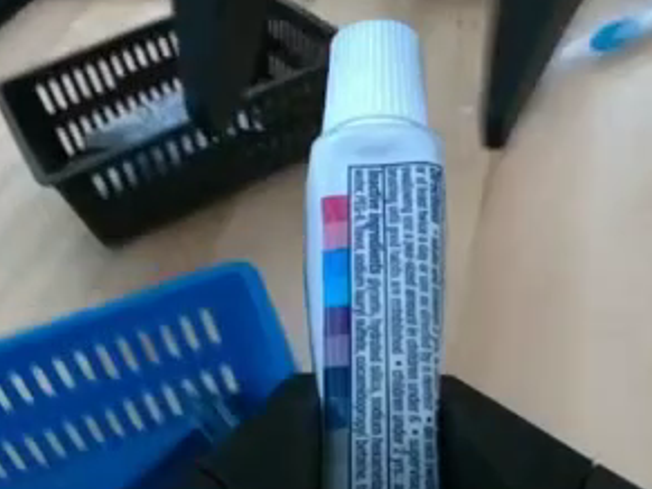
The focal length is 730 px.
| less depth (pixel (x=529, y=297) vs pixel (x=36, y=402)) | Pixel (x=36, y=402). |
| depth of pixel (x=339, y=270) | 4 inches. |
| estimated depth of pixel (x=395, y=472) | 4 inches. |
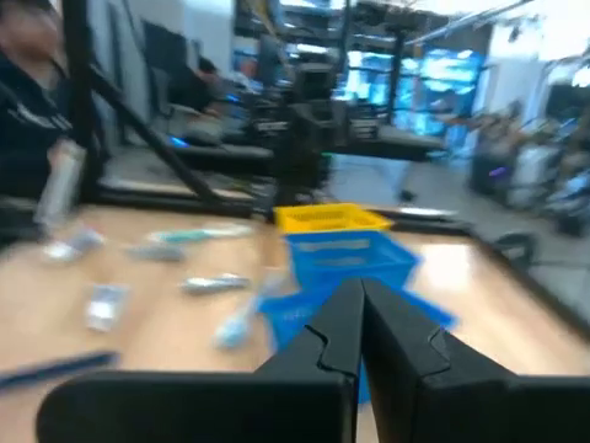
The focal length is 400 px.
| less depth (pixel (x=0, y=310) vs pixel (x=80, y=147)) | Pixel (x=0, y=310). |
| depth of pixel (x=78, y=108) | 27 inches. |
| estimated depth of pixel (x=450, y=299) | 20 inches. |
